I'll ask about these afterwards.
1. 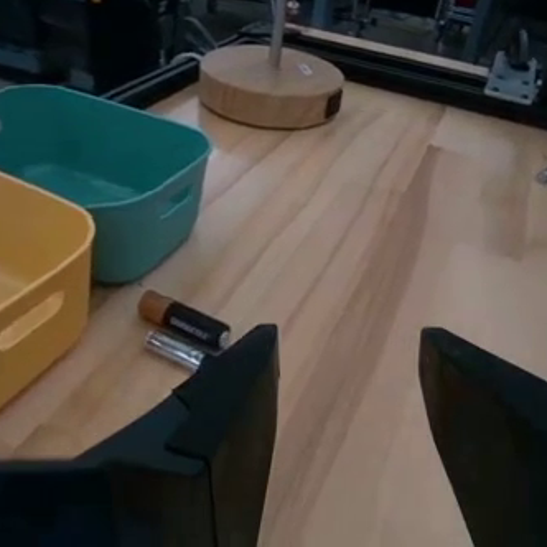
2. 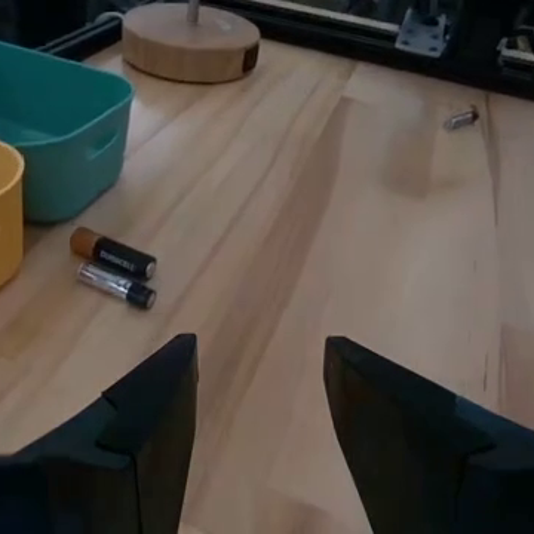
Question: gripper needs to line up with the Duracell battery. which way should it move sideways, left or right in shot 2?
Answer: Left

